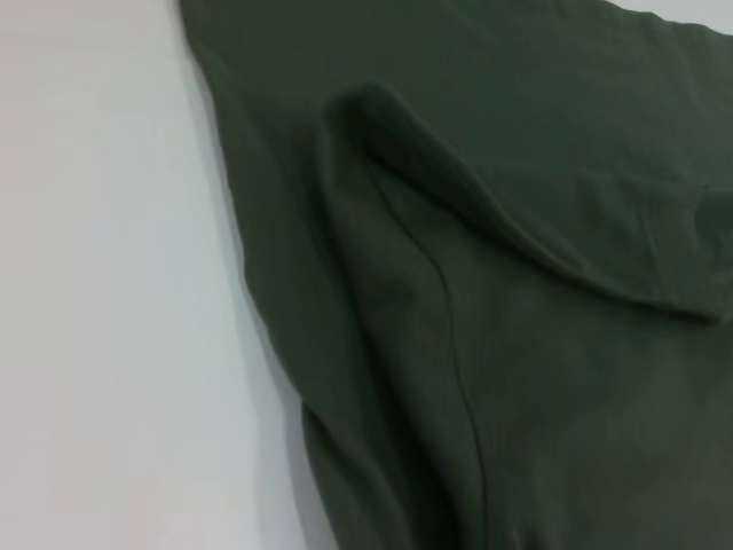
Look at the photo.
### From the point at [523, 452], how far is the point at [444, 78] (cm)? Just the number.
20.4

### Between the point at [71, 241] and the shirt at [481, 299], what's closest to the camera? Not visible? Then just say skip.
point at [71, 241]

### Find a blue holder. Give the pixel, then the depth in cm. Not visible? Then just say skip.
skip

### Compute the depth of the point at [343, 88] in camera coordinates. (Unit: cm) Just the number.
32.5

